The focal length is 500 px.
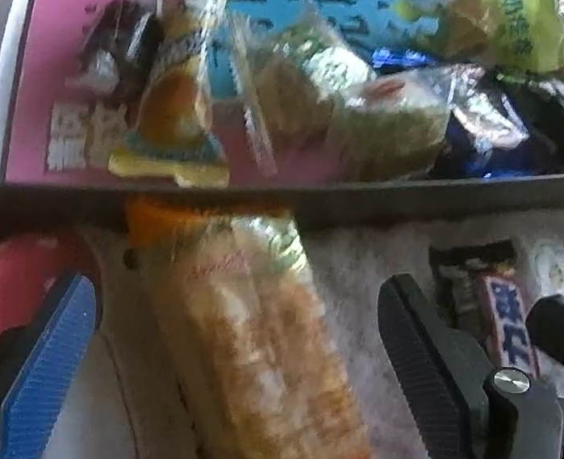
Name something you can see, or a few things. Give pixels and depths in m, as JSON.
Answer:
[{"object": "long cracker pack", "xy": [252, 340], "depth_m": 0.133}, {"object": "tray", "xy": [332, 199], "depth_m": 0.157}]

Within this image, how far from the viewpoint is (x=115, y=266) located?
0.150 metres

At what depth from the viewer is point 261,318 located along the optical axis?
0.444ft

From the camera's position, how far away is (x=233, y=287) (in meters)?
0.134

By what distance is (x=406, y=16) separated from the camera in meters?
0.244

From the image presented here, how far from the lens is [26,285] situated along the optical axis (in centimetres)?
13.5

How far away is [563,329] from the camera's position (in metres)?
0.130

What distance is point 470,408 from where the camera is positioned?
7.6 cm

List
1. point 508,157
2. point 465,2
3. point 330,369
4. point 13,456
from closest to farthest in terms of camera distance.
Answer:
point 13,456 < point 330,369 < point 508,157 < point 465,2

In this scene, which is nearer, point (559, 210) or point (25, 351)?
point (25, 351)

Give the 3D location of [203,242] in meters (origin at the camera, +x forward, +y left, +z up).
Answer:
(0.134, 0.021, -0.004)

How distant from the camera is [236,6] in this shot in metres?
0.215

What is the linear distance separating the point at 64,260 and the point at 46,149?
1.77 inches

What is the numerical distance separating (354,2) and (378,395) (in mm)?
188

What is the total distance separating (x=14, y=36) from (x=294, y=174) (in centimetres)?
12.5

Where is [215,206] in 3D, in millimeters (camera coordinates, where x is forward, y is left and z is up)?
(143, 19, 7)

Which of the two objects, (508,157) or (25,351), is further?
(508,157)

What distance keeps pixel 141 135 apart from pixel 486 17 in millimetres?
178
